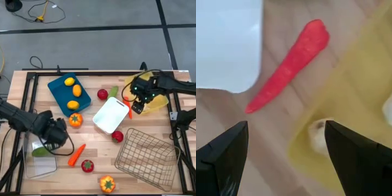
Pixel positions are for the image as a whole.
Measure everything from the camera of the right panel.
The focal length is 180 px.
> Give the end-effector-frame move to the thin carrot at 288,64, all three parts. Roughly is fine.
1 in right, 1 in up, 5 in forward
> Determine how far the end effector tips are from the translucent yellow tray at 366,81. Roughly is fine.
7 in
